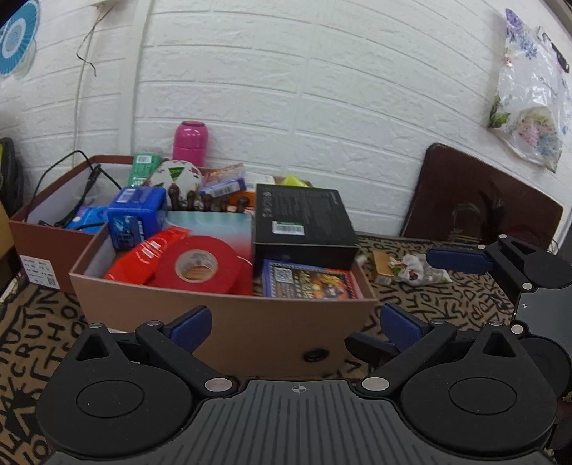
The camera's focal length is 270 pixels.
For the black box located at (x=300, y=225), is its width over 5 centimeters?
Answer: yes
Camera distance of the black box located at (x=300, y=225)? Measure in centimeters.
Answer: approx. 25.9 centimeters
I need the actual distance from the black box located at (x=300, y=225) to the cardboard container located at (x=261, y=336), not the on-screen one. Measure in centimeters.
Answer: approx. 11.1 centimeters
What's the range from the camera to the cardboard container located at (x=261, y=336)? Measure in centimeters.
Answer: approx. 21.6 centimeters
